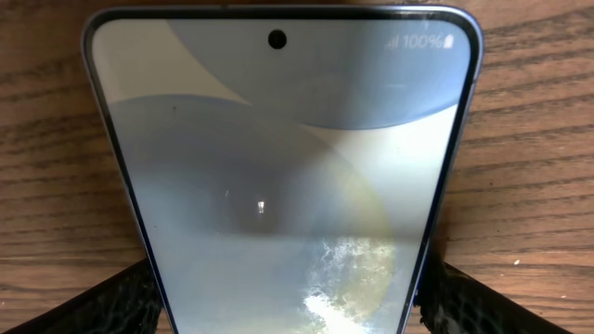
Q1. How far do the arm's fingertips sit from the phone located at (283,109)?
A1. around 5.6 centimeters

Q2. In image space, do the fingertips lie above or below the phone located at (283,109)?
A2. below

